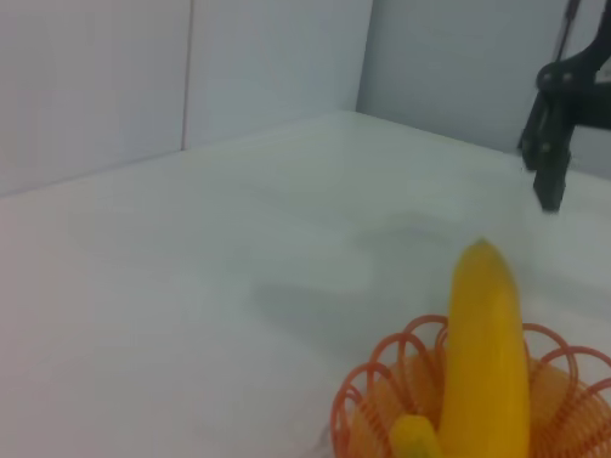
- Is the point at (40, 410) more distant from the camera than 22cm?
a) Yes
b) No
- a
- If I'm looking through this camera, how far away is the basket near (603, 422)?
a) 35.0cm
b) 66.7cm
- a
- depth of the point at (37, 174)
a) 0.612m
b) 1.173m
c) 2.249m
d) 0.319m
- a
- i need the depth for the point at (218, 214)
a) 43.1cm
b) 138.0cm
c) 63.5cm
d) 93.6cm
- c
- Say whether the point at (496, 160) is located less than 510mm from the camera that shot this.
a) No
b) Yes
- a
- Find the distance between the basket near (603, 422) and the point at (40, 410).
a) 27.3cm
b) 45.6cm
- a
